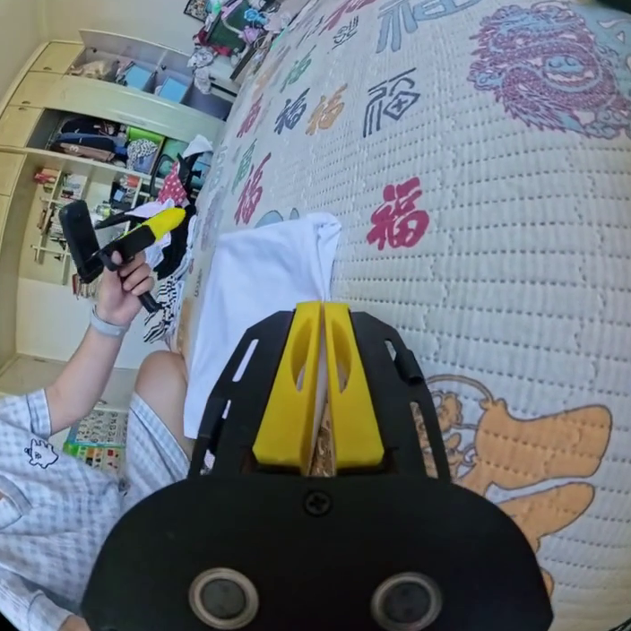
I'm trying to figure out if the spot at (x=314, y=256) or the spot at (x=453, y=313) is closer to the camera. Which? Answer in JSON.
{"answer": "spot at (x=453, y=313)"}
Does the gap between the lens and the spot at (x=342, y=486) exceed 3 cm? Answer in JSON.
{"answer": true}
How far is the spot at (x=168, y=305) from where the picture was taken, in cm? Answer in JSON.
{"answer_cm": 69.6}
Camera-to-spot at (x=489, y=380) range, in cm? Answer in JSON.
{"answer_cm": 8.6}
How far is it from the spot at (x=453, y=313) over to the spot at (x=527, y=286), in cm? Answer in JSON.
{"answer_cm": 3.5}
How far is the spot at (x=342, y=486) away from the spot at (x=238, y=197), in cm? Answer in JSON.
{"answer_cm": 42.0}
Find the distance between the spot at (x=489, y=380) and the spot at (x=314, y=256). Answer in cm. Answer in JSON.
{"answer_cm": 13.7}
